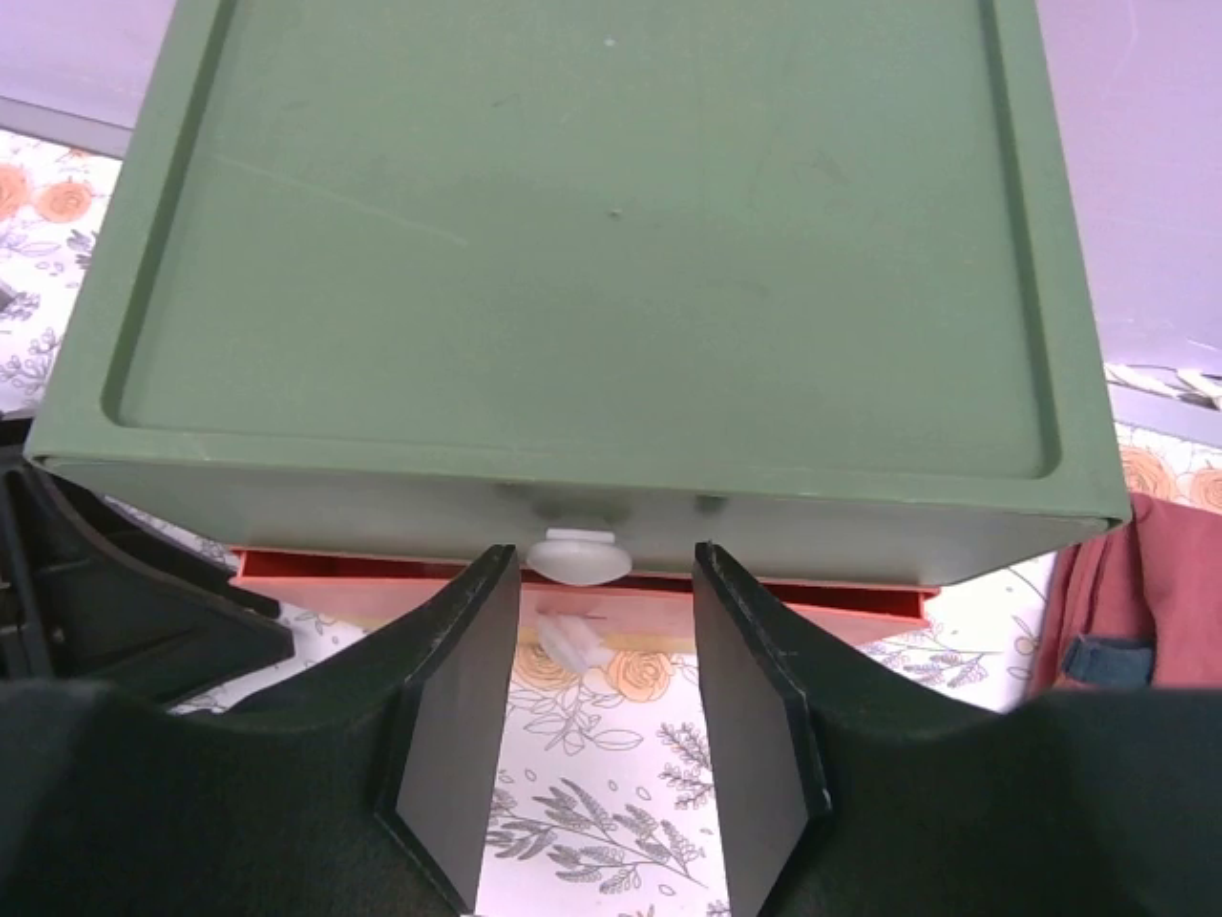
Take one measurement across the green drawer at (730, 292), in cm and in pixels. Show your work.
Physical span ~ 18.3 cm
Edges: (83, 292), (1085, 292)
Span in the image = 1085 - 83 = 1002 px
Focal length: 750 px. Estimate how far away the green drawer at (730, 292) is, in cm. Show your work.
Depth = focal length * physical span / span in the image = 750 * 18.3 / 1002 = 13.7 cm
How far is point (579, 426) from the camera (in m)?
0.130
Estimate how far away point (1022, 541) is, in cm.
14.1
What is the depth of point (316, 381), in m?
0.131
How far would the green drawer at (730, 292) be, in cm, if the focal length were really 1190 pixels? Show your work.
Depth = focal length * physical span / span in the image = 1190 * 18.3 / 1002 = 21.7 cm
